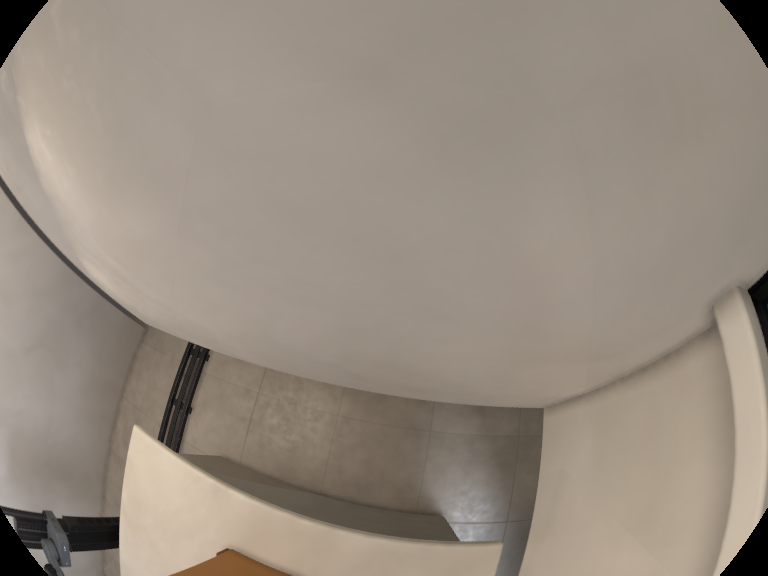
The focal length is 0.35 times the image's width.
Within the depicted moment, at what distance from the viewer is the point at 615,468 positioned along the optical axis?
1.153ft

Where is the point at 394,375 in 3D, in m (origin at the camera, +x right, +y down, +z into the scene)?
(0.025, 0.211, 0.619)

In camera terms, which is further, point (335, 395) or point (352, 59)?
point (335, 395)

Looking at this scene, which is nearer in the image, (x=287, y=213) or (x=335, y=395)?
(x=287, y=213)

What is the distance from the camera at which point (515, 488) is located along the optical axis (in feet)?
3.970

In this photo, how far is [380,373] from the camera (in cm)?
62.5

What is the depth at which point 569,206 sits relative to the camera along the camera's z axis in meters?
0.150

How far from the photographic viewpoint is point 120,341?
1587 mm

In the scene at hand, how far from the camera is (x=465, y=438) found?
1436mm

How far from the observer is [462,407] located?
1.547 m

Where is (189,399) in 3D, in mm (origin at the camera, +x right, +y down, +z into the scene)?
(-1503, 862, 1549)

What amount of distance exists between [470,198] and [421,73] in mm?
90

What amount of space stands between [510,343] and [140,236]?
593mm

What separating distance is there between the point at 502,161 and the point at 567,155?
0.141 ft

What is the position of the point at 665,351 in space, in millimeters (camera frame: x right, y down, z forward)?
(550, 124, 299)

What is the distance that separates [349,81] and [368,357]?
1.580 ft

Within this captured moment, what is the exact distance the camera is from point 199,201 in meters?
0.212

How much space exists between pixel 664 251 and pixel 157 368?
9.451 ft

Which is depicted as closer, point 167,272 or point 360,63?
point 360,63

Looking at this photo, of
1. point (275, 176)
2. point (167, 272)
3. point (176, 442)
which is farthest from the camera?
point (176, 442)

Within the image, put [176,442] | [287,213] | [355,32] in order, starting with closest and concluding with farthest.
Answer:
1. [355,32]
2. [287,213]
3. [176,442]

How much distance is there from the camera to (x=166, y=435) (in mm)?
1402

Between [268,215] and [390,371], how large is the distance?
0.468 metres
